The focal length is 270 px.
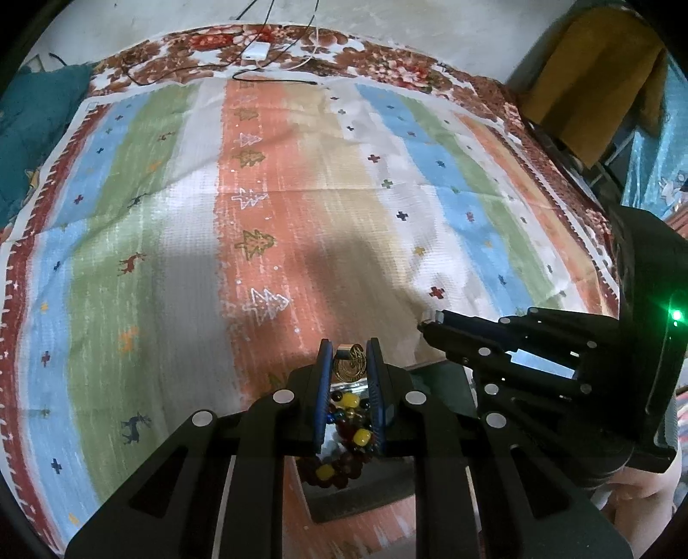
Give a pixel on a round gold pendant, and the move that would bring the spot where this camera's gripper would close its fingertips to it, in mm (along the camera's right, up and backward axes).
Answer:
(351, 368), offset (2, -7, 3)

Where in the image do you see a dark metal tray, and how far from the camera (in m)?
(357,495), 0.160 m

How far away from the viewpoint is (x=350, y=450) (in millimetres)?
182

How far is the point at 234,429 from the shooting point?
0.220 feet

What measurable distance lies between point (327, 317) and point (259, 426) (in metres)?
0.183

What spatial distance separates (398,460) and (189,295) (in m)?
0.244

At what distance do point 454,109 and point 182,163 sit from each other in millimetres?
815

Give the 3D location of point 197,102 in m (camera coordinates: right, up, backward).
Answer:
(-0.283, 0.340, -0.347)

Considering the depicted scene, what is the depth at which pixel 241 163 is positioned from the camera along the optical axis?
29.4cm

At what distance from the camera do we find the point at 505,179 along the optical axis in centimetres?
53.5

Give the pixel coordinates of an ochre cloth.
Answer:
[589,86]

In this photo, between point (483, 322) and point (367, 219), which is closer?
point (483, 322)

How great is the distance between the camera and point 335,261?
278 mm

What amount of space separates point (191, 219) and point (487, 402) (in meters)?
0.308

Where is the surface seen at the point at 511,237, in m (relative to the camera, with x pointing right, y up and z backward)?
(0.300, 0.087, -0.415)

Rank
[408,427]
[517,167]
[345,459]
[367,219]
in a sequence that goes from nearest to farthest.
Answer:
[408,427]
[345,459]
[367,219]
[517,167]

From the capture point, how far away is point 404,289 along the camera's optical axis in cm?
28.8

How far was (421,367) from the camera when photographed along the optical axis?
0.180 m

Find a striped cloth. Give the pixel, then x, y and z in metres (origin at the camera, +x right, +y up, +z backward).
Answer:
(301,215), at (-0.054, 0.079, -0.293)

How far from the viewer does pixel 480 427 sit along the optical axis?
6.5 centimetres

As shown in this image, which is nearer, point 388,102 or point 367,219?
point 367,219
